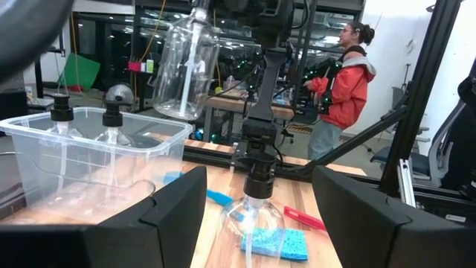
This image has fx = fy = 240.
**Question:** For pointing straight at the sponge seen at column 293, row 251, is the needed shift up or down in the camera frame? Tell me briefly.
**Answer:** Down, in the image.

**Question:** Estimate the distance between the fingertips and the black bottle cap seen at column 62, row 111. Report lengths in m. Answer in a sentence.
**Answer:** The black bottle cap seen at column 62, row 111 is 0.366 m away.

**Question:** Right or left: which way to slide the gripper toward the sponge seen at column 293, row 251? Tell me briefly.
**Answer:** Right, no doubt.

